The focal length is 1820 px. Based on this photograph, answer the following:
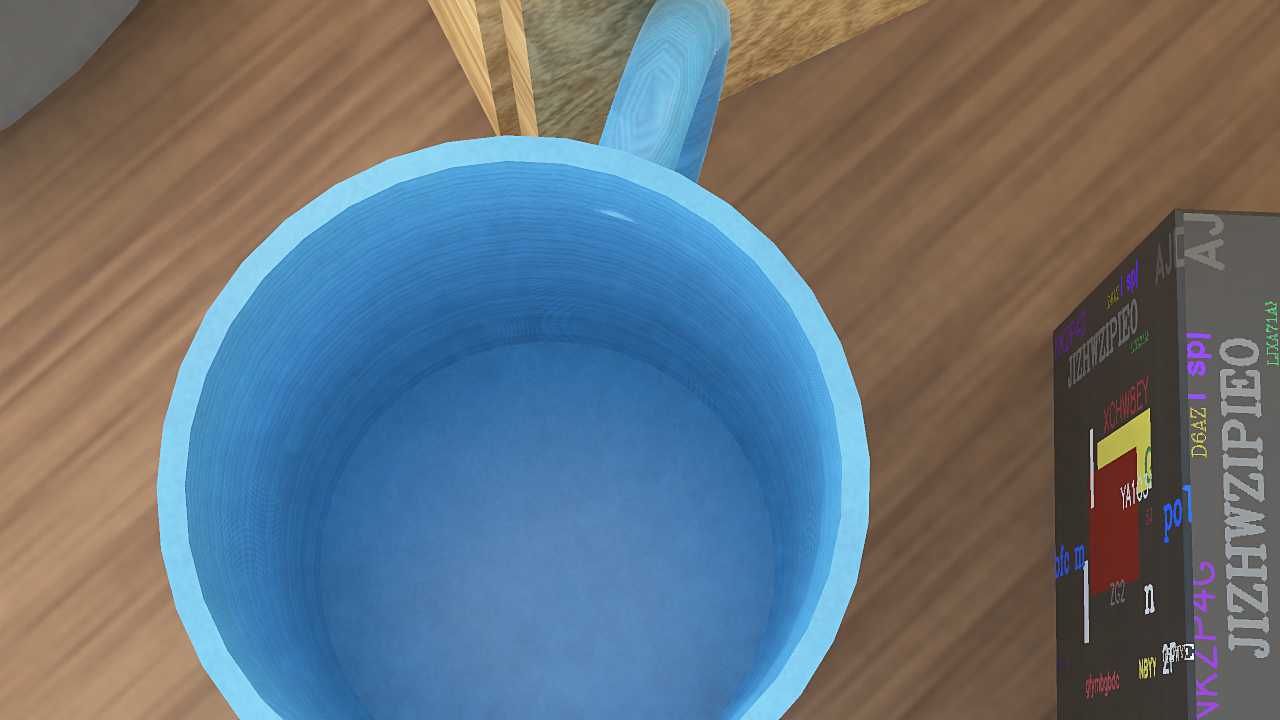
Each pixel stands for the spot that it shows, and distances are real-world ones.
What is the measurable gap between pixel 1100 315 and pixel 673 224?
83 mm

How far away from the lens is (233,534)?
218 millimetres

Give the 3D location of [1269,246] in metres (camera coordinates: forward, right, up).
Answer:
(0.228, 0.079, 0.014)

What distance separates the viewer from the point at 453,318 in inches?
10.42

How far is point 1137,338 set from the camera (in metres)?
0.245

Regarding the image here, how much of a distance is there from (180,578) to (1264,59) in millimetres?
205

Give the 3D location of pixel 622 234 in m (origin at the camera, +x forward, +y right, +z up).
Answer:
(0.224, -0.002, 0.015)

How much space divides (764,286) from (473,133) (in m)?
0.110

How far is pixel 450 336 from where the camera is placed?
27.3 centimetres

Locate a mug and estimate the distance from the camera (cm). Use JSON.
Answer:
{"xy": [521, 436], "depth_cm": 28.7}

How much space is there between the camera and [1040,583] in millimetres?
287

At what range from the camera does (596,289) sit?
25.4cm

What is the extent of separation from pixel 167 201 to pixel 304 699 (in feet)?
0.361

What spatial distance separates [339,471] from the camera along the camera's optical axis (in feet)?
0.926

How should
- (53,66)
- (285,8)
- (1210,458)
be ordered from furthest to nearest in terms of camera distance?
(285,8)
(53,66)
(1210,458)

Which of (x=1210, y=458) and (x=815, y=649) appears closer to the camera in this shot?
(x=815, y=649)

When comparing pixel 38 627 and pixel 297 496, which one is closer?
pixel 297 496

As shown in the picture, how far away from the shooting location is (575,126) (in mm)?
281
